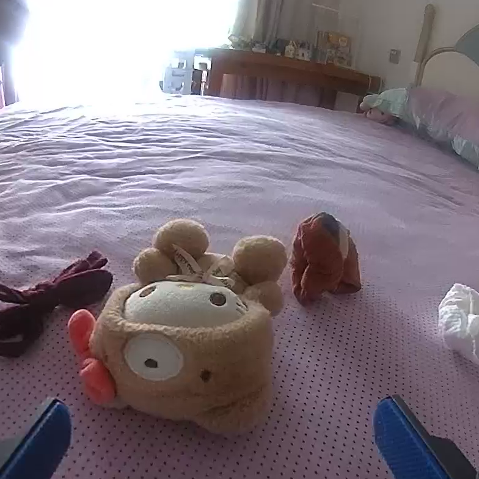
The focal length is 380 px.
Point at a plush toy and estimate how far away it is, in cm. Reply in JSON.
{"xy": [181, 343], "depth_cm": 15.1}
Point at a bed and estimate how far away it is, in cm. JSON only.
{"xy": [282, 181], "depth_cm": 49.8}
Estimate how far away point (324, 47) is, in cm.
204.5
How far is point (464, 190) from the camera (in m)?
0.712
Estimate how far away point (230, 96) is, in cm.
187.8
